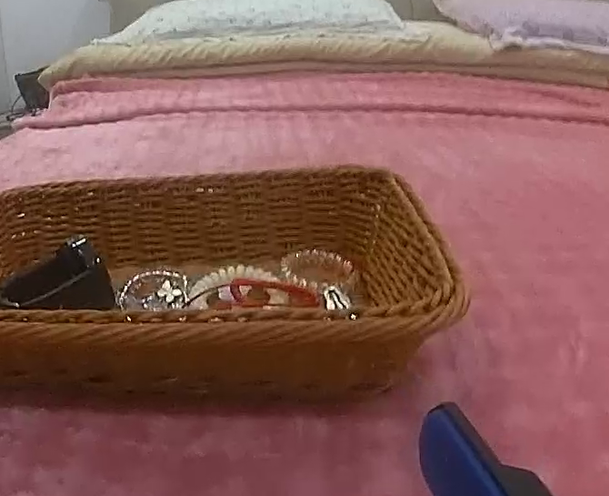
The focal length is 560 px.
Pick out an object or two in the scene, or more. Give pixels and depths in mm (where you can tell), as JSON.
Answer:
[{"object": "clear beaded bracelet", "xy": [164, 294]}, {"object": "red bracelet", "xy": [273, 294]}, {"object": "brown wicker basket", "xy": [168, 356], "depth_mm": 222}, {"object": "black watch", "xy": [59, 283]}]

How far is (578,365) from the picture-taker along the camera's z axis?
0.902 feet

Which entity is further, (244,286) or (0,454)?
(244,286)

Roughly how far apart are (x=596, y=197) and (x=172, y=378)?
0.49 metres

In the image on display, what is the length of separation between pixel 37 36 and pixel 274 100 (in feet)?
4.52

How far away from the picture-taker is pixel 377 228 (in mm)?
354

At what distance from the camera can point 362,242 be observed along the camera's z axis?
1.204 ft

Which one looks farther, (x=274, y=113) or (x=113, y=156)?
(x=274, y=113)

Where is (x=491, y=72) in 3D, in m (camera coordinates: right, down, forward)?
(0.418, -0.376, 1.138)

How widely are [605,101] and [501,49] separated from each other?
10.20 inches

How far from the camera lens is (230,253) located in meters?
0.37

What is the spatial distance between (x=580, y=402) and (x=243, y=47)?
1053mm

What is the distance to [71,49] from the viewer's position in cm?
185.2

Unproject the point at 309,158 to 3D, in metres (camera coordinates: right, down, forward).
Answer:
(0.007, -0.105, 0.662)

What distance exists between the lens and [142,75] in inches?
44.31

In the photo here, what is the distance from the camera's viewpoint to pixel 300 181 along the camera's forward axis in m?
0.37

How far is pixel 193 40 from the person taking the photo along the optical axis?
1.16 meters

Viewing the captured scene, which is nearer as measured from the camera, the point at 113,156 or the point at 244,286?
the point at 244,286
